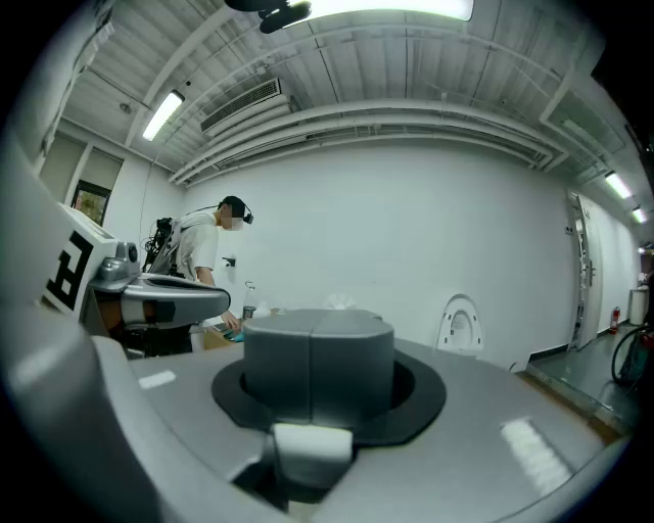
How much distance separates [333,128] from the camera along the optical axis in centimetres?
140.5

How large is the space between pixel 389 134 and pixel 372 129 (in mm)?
204

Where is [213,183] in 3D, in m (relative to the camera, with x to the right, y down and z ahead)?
(-2.123, -1.349, 2.234)

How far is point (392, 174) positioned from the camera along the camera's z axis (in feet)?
4.366

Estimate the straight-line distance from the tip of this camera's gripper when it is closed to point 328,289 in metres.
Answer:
1.292

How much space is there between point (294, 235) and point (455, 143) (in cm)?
202.9

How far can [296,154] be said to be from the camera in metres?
1.703

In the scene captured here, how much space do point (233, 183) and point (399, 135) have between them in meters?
2.324

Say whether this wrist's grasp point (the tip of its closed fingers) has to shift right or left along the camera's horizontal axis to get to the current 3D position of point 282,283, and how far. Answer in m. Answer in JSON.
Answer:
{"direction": "left", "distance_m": 0.483}

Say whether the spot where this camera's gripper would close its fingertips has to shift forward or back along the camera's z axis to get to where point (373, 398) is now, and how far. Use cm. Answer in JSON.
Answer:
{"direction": "back", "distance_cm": 5.1}

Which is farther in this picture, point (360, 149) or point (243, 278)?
point (243, 278)

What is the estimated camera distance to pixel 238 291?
5.573 feet

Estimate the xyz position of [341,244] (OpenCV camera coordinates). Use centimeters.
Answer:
(10.5, -12.0, 139.5)

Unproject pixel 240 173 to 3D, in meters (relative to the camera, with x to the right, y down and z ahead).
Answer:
(-1.378, -1.303, 2.000)

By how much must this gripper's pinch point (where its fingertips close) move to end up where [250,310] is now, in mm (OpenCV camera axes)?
(-523, 297, 827)

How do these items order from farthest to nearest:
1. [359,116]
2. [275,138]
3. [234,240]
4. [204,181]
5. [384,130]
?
[204,181] → [234,240] → [275,138] → [384,130] → [359,116]

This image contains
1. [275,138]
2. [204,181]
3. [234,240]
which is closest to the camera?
[275,138]

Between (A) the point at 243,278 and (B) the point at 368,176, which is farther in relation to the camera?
(A) the point at 243,278

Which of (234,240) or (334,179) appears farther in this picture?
(234,240)

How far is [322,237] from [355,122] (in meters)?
1.166

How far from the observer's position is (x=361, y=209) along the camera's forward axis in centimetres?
138.2

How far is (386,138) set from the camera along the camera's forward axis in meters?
1.281

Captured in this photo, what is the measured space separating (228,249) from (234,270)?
1.036 feet

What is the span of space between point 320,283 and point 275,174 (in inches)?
58.43

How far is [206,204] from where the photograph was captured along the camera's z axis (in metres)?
2.193

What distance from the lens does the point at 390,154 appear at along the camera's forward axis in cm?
135.8

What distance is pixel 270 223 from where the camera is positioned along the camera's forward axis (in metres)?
1.674
